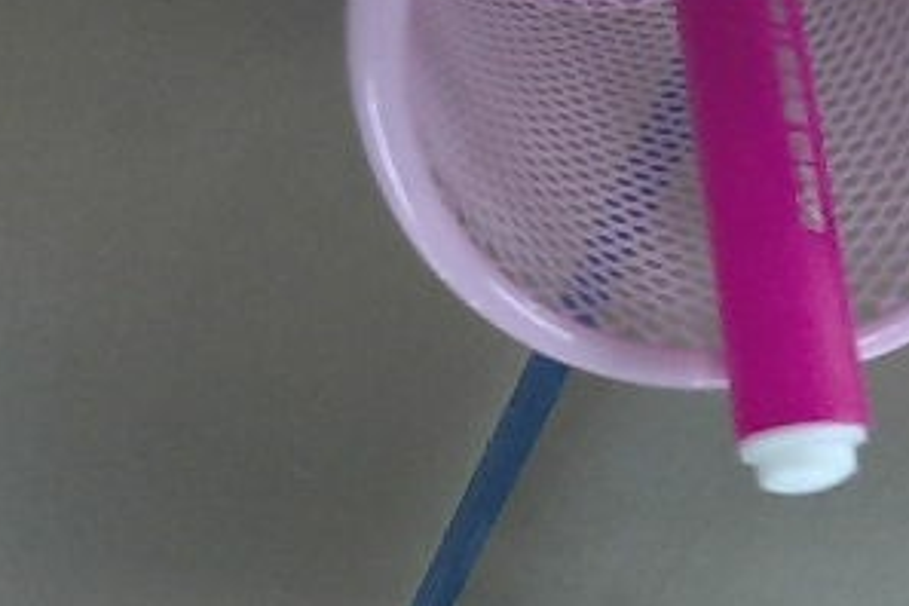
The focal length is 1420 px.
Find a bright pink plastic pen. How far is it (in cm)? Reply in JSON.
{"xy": [748, 68], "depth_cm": 15.6}
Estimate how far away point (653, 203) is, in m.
0.20
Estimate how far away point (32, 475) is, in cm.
29.1
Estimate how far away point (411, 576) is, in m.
0.34
